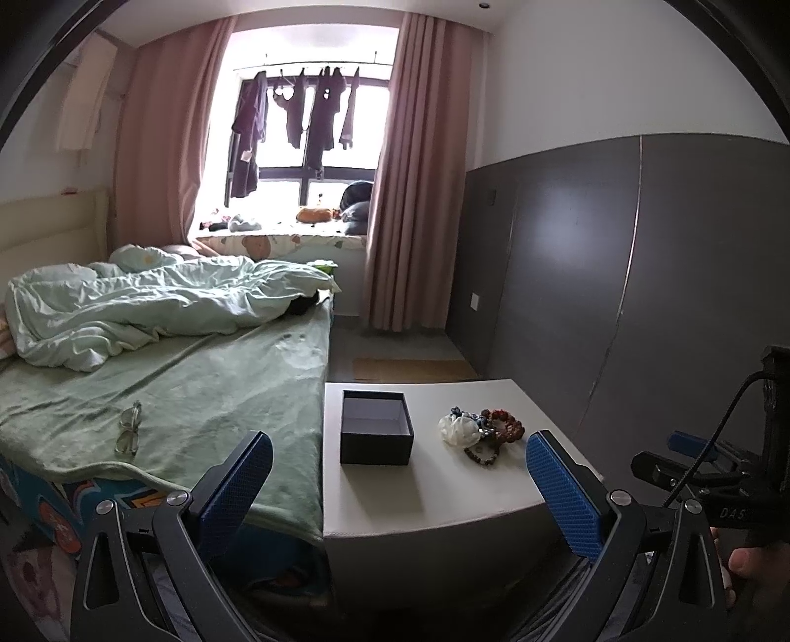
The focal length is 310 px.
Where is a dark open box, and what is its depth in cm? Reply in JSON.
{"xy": [376, 427], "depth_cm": 42.9}
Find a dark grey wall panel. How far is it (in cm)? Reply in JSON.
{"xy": [617, 277], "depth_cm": 70.8}
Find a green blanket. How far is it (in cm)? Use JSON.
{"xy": [188, 385], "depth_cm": 52.0}
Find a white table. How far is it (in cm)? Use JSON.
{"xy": [425, 494], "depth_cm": 37.6}
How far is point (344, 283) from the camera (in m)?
1.991
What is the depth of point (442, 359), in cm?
181.4
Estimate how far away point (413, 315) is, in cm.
209.5
